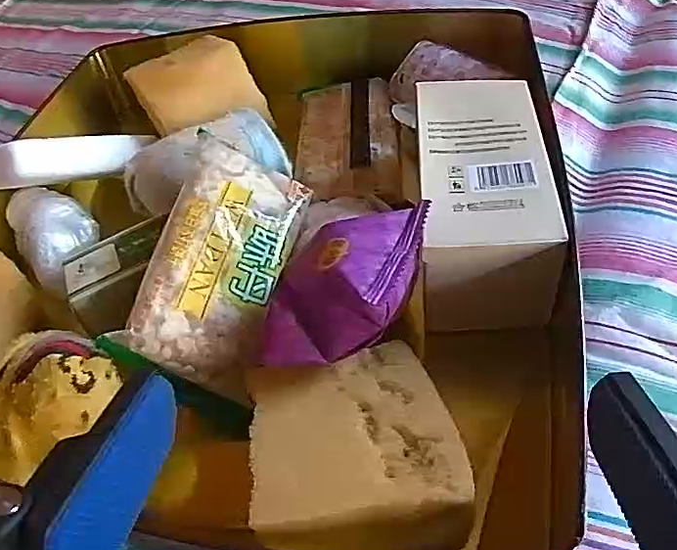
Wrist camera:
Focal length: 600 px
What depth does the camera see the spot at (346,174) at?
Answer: approximately 27.2 cm
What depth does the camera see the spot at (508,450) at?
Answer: approximately 20.1 cm
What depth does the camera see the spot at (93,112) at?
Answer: approximately 35.1 cm
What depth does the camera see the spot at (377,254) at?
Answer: approximately 17.5 cm
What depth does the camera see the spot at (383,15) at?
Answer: approximately 30.5 cm
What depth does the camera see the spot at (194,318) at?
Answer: approximately 20.5 cm
